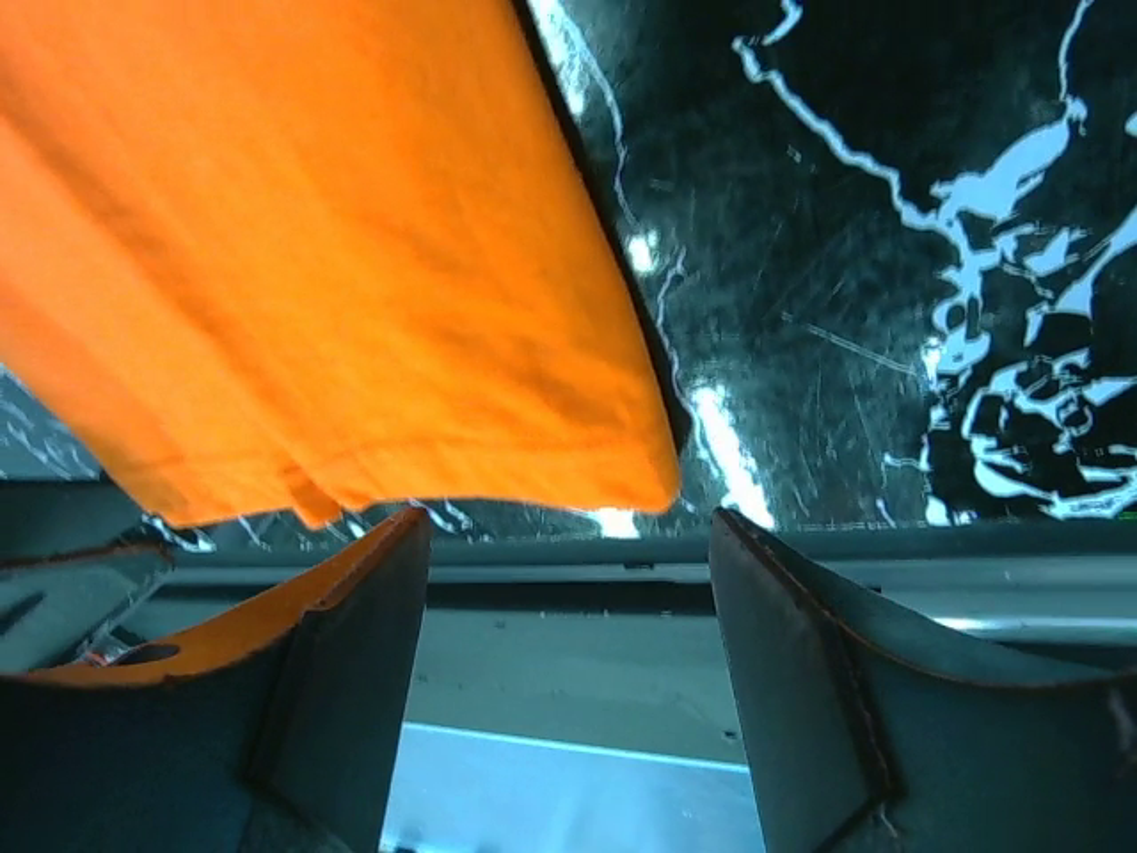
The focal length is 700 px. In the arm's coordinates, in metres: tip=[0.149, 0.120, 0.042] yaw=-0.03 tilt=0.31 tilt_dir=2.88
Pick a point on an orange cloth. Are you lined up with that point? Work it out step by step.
Orange cloth: at (310, 276)
Going straight down, the gripper lands at: (598, 446)
Error right in the picture ≈ -0.071 m
Error up in the picture ≈ 0.031 m
Picture right, in the arm's axes = (cos(yaw), sin(yaw)) = (cos(-0.03), sin(-0.03)) = (1.000, -0.030)
Picture up, in the arm's axes = (-sin(yaw), cos(yaw)) = (0.030, 1.000)
Move = error right × picture right + error up × picture up = -0.071 × (1.000, -0.030) + 0.031 × (0.030, 1.000) = (-0.070, 0.033) m
Goal = tip + move = (0.149, 0.120) + (-0.070, 0.033) = (0.079, 0.153) m
Distance to move = √((-0.070)² + 0.033²) = 0.077 m
Lined up (within 0.02 m)? 0.077 ≥ 0.02, so no
